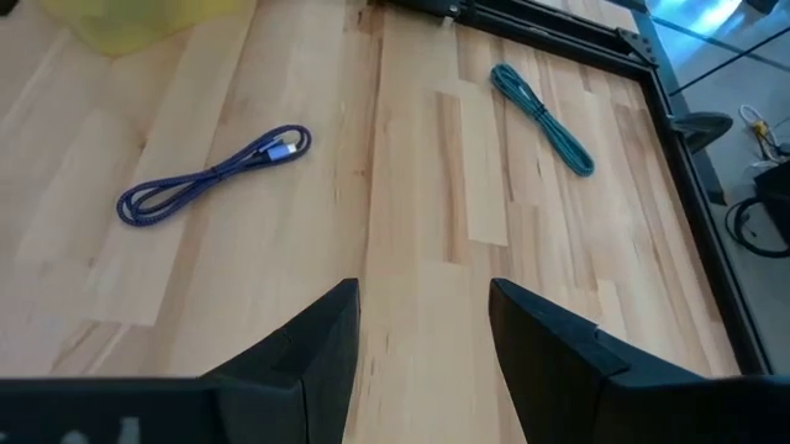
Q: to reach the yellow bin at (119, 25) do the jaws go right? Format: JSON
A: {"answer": false}
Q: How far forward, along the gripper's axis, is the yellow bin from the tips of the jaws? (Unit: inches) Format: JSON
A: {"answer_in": 10.5}
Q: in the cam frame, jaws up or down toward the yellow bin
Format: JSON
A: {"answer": "up"}
